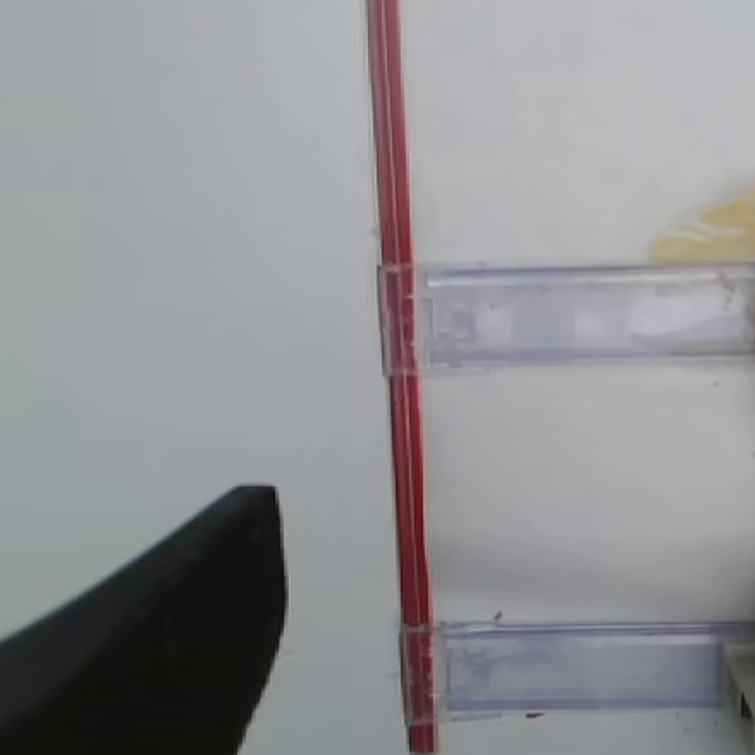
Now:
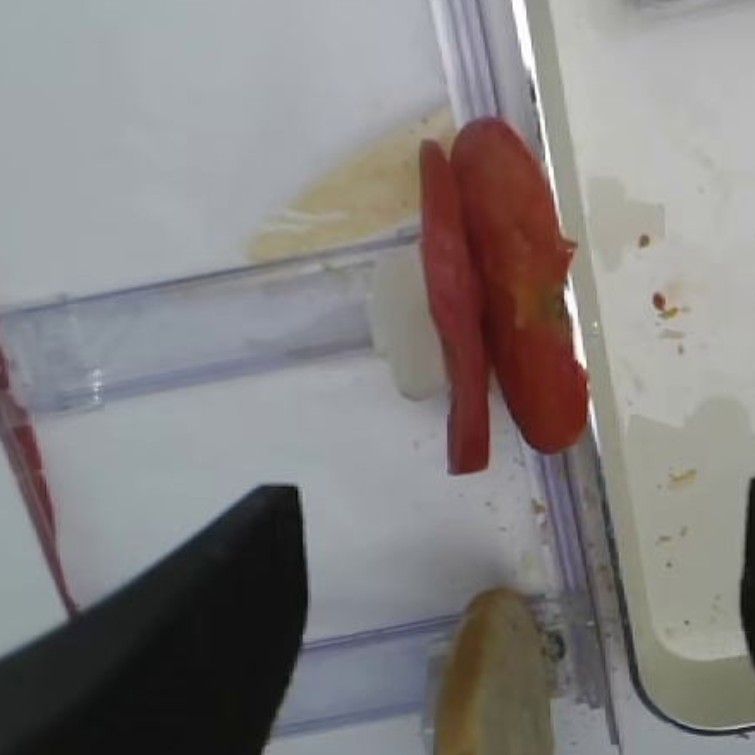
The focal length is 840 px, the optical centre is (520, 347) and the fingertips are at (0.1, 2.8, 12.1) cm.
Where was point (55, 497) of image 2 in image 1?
[423, 449]
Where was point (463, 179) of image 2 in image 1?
out of view
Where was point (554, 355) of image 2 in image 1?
out of view
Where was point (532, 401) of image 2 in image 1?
out of view
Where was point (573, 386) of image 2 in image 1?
out of view
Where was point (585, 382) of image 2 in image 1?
out of view
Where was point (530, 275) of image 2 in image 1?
out of view
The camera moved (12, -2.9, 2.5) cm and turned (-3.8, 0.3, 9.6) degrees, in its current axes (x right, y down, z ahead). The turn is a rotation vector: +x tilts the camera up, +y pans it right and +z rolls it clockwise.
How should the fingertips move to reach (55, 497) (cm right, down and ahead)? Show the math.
Same point in image 1: (423, 449)
Lens distortion: small
Without the rotation = (423, 449) rotated by (3.8, -0.3, -9.6) degrees = (433, 408)
Parallax in x = 433 − 55 = 378 px
Pixels from centre = 433 − 520 = -87 px
Depth = (focal length × move right − pixels from centre × move ahead) / parallax = (840 × 12 − (-87) × 2.5) / 378 = (10080 − (-217.5)) / 378 = 10297.5 / 378 = 27.2 cm
Right of the camera ≈ -14.9 cm
Down from the camera ≈ 4.8 cm
From the fingertips = (right, down, depth) − fingertips = (-14.9, 4.8, 27.2) − (0.1, 2.8, 12.1) = (-15.0, 2.0, 15.1) cm
Between the fingers? no
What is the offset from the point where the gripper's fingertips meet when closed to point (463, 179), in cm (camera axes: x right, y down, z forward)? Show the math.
Same point in image 1: out of view, so can't triangulate
Estimated depth ≈ 21.9 cm
Right of the camera = (x − centre x) × depth / focal length = (463 − 520) × 21.9 / 840 = -1.5 cm
Down from the camera = (y − centre y) × depth / focal length = (179 − 347) × 21.9 / 840 = -4.4 cm
From the fingertips = (right, down, depth) − fingertips = (-1.5, -4.4, 21.9) − (0.1, 2.8, 12.1) = (-1.6, -7.2, 9.8) cm
Between the fingers? no
